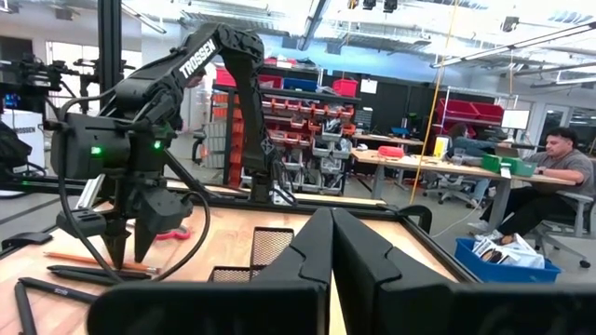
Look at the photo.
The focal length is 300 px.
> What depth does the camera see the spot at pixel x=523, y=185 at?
It's 2.594 m away.
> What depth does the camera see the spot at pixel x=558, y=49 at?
It's 4.391 m away.
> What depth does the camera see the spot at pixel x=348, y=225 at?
It's 0.087 m away.
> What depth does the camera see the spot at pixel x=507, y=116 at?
It's 3.875 m away.
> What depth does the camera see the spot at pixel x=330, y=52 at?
It's 4.915 m away.
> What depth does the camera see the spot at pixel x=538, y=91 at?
It's 4.727 m away.
